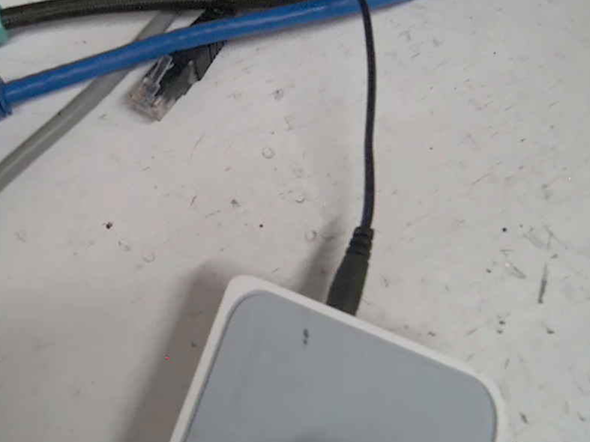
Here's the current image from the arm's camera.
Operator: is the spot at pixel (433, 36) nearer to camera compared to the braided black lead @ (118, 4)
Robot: No
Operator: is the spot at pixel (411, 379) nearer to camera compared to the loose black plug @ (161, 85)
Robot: Yes
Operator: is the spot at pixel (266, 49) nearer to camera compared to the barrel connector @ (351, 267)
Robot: No
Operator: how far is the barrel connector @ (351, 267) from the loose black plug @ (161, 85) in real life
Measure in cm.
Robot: 8
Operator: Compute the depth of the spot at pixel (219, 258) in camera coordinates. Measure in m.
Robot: 0.15
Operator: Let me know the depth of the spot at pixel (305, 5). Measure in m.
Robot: 0.18
